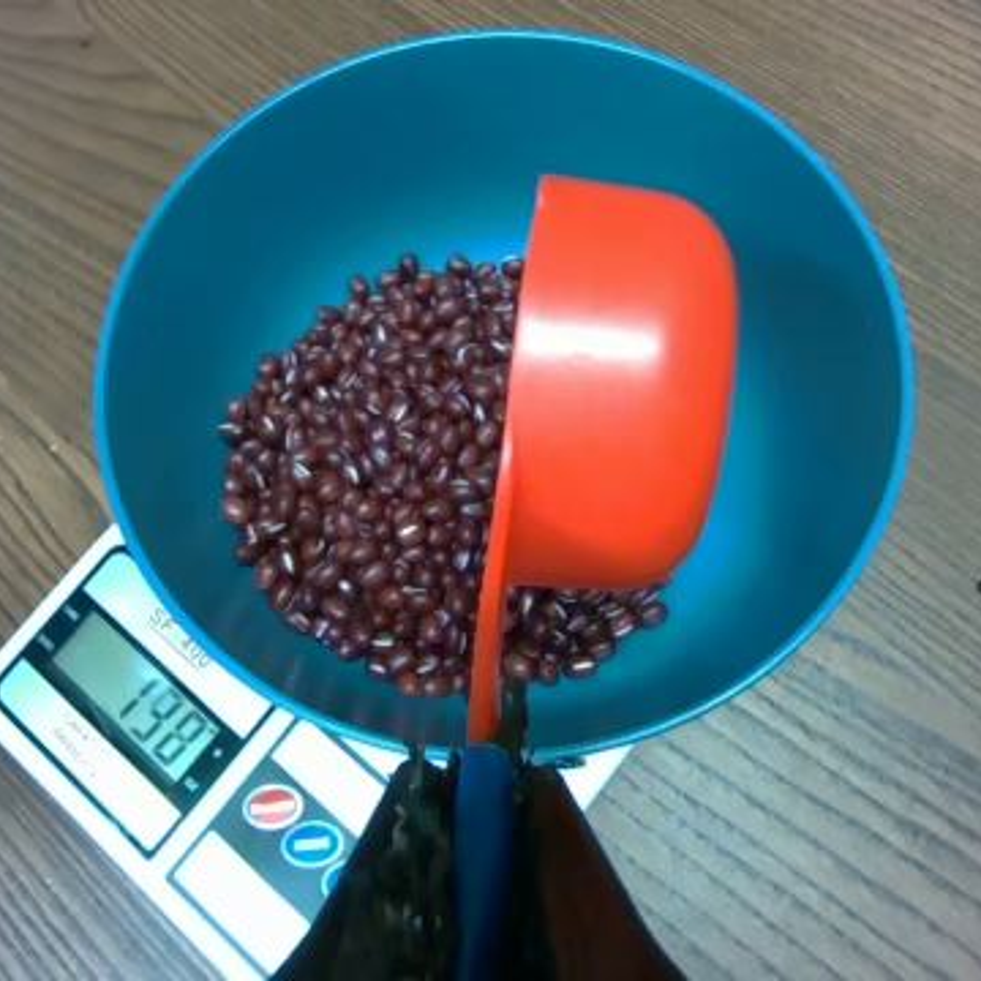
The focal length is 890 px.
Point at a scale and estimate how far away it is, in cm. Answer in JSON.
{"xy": [219, 794], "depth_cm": 23.5}
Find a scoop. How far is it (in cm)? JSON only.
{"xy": [625, 352], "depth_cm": 12.2}
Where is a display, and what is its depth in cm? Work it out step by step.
Position in the image: (121, 679)
Opposite edges: (71, 639), (197, 756)
Apparent size = √((197 - 71)² + (756 - 639)²) = 172 px
Actual size ≈ 5.0 cm
Depth = focal length × actual size / apparent size = 890 × 5.0 / 172 = 25.9 cm
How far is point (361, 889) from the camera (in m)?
0.063
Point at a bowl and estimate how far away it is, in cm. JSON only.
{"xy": [382, 164], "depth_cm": 23.4}
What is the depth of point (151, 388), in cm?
19.8
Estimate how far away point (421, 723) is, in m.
0.177
